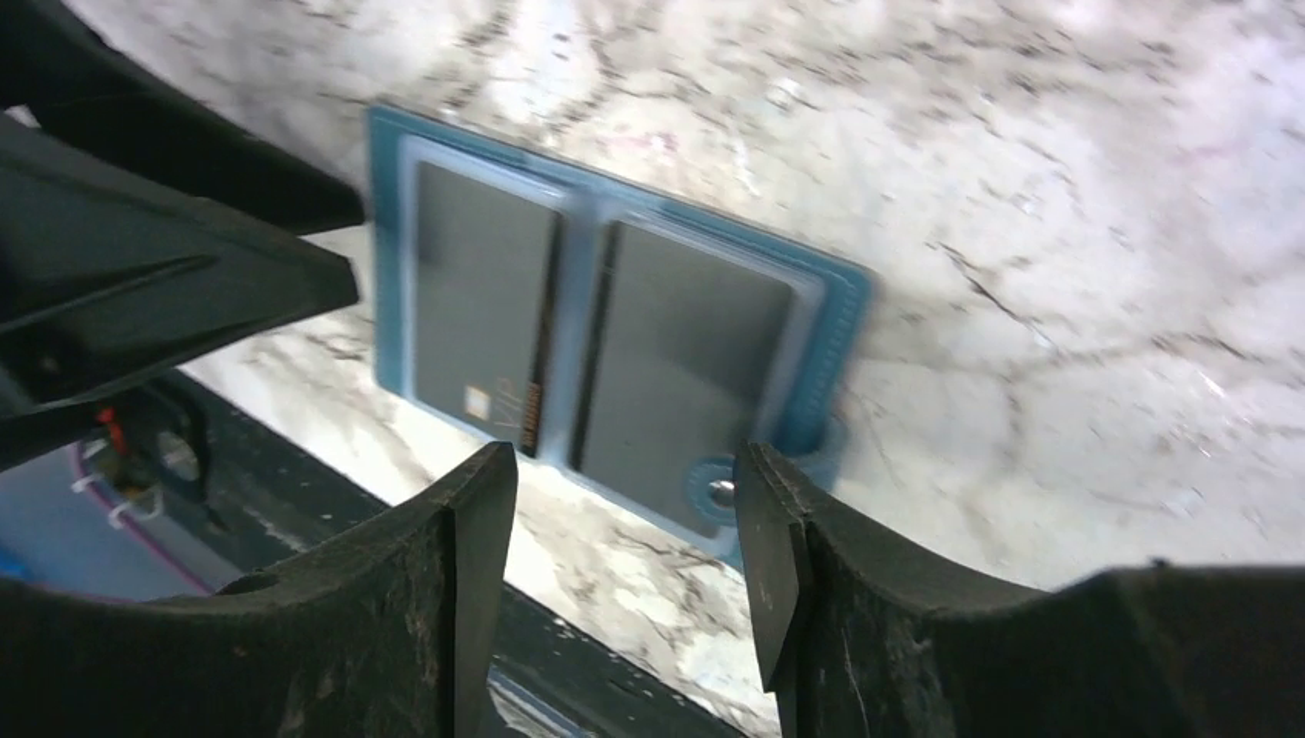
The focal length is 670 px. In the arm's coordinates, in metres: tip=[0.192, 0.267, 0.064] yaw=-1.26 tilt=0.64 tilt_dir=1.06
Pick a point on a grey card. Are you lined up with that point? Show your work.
Grey card: pixel (487, 231)
Spot straight below the gripper: (707, 378)
Offset right in the picture ~ -0.073 m
Offset up in the picture ~ 0.034 m
Picture right, in the arm's axes = (cos(yaw), sin(yaw)) = (cos(-1.26), sin(-1.26)) = (0.306, -0.952)
Picture up, in the arm's axes = (-sin(yaw), cos(yaw)) = (0.952, 0.306)
Move = offset right * picture right + offset up * picture up = -0.073 * (0.306, -0.952) + 0.034 * (0.952, 0.306) = (0.010, 0.080) m
Target = tip + move = (0.192, 0.267) + (0.010, 0.080) = (0.202, 0.347) m
Length of the move = sqrt(0.010**2 + 0.080**2) = 0.081 m
Lined up (within 0.02 m)? 0.081 >= 0.02, so no
